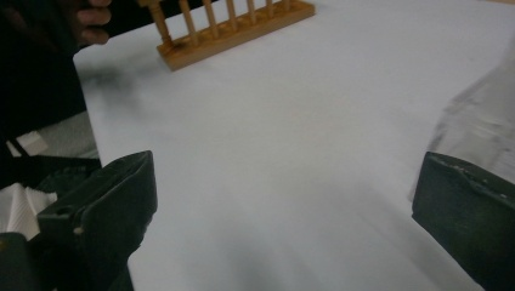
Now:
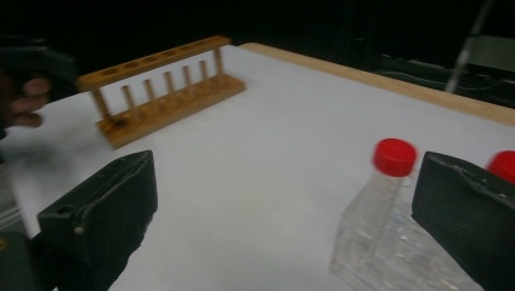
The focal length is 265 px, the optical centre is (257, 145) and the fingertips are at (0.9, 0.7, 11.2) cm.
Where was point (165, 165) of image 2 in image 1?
[222, 90]
